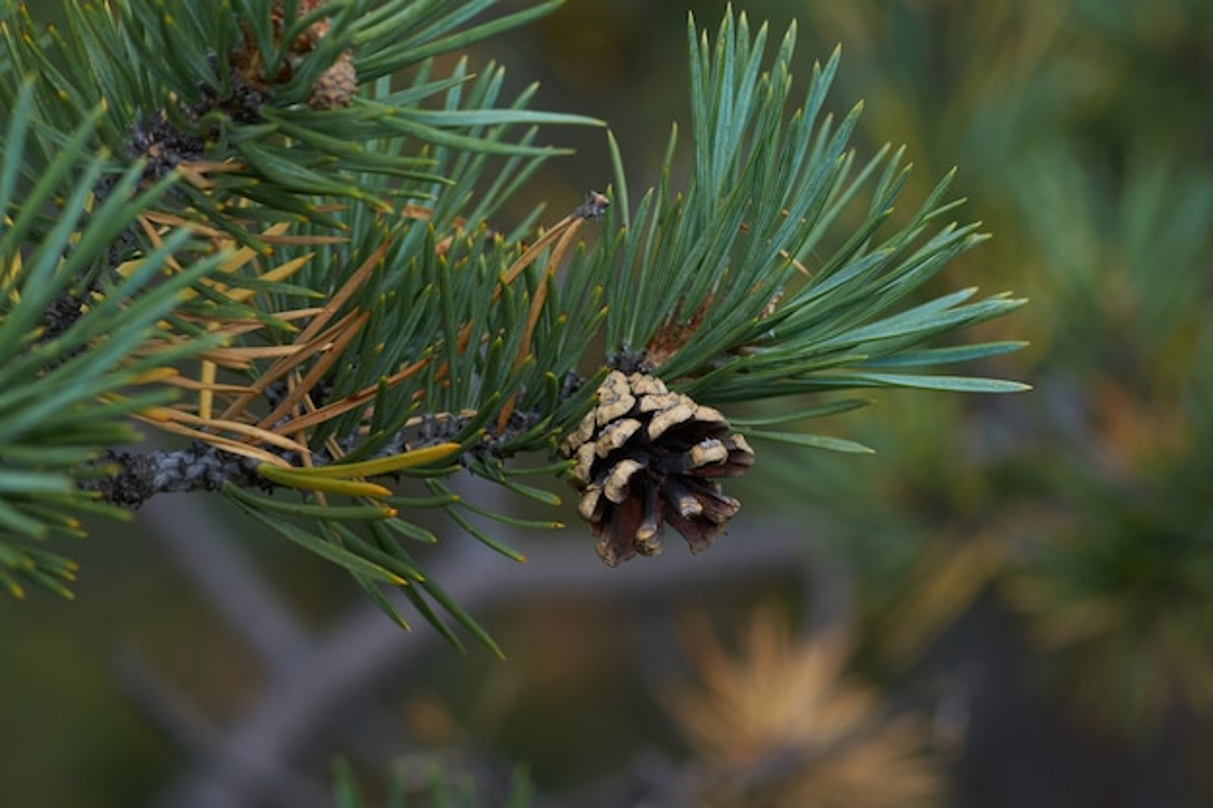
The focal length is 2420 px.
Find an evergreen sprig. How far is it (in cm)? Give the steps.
Location: (774, 252)
Edges: (673, 140), (929, 388)
Apparent span = √((929 − 673)² + (388 − 140)²) = 356 px
Real span ≈ 7.8 cm
Depth = focal length × real span ÷ apparent span = 2420 × 7.8 ÷ 356 = 53.0 cm
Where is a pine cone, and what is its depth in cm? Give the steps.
Location: (652, 467)
Edges: (615, 371), (692, 551)
Apparent span = √((692 − 615)² + (551 − 371)²) = 196 px
Real span ≈ 4.2 cm
Depth = focal length × real span ÷ apparent span = 2420 × 4.2 ÷ 196 = 51.9 cm
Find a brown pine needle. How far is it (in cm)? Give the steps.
Location: (316, 371)
Edges: (266, 427), (369, 312)
Apparent span = √((369 − 266)² + (427 − 312)²) = 154 px
Real span ≈ 3.3 cm
Depth = focal length × real span ÷ apparent span = 2420 × 3.3 ÷ 154 = 51.9 cm
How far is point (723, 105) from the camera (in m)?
0.536
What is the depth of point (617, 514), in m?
0.514
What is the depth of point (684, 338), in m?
0.540
